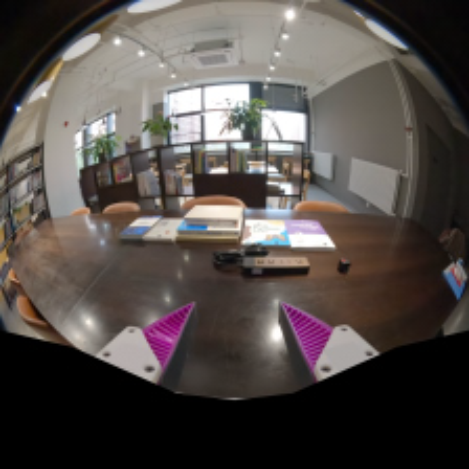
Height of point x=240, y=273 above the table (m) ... 0.000
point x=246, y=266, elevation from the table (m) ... 0.030
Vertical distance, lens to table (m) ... 0.379
